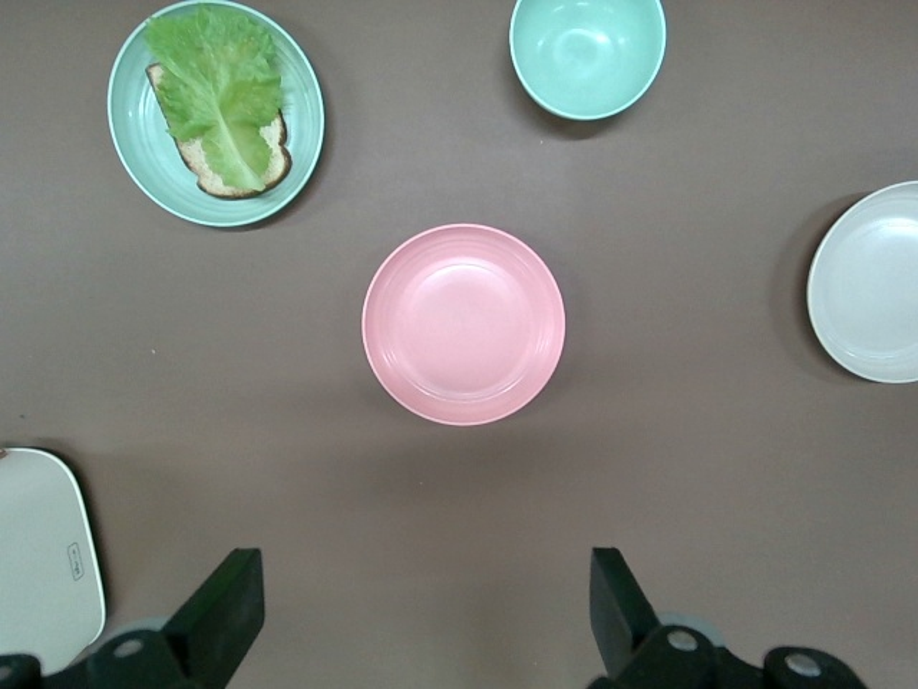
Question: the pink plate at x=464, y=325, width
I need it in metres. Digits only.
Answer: 0.198

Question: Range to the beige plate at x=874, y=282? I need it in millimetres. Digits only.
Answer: 543

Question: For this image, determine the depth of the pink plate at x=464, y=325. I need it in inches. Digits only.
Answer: 22.0

